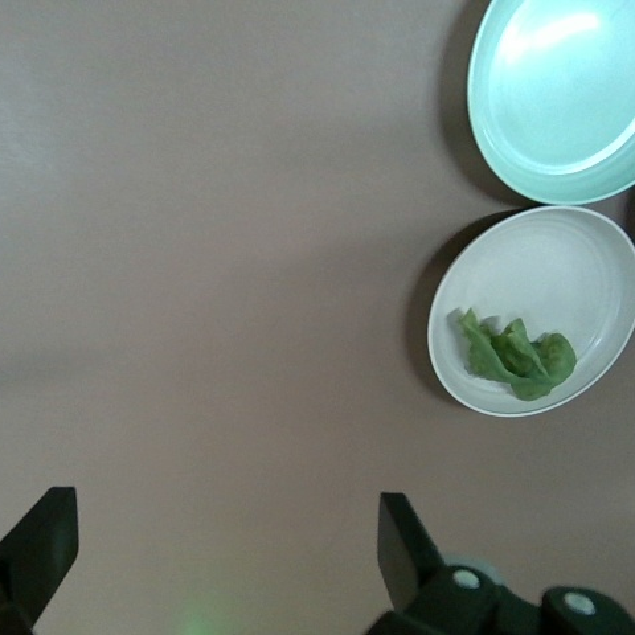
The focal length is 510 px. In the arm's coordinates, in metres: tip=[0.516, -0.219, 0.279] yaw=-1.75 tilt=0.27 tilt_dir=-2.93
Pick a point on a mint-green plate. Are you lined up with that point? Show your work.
Mint-green plate: pixel (576, 78)
Where the gripper would land: (213, 287)
Error right in the picture ~ 0.288 m
Error up in the picture ~ 0.159 m
Picture right, in the arm's axes = (cos(yaw), sin(yaw)) = (cos(-1.75), sin(-1.75)) = (-0.178, -0.984)
Picture up, in the arm's axes = (-sin(yaw), cos(yaw)) = (0.984, -0.178)
Move = error right * picture right + error up * picture up = 0.288 * (-0.178, -0.984) + 0.159 * (0.984, -0.178) = (0.105, -0.312) m
Goal = tip + move = (0.516, -0.219) + (0.105, -0.312) = (0.621, -0.531) m
Distance to move = sqrt(0.105**2 + (-0.312)**2) = 0.329 m
Lined up (within 0.02 m)? 0.329 >= 0.02, so no
